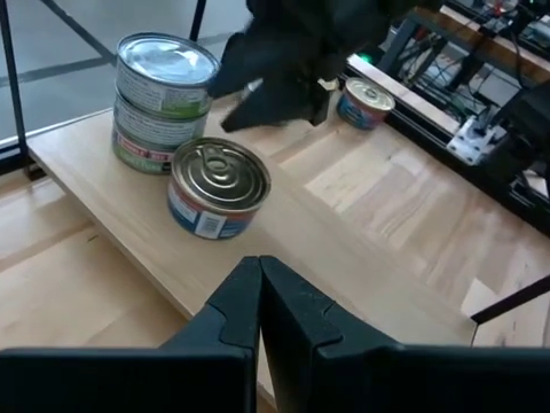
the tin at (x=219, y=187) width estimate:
7.5 cm
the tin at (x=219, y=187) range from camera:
29.9 cm
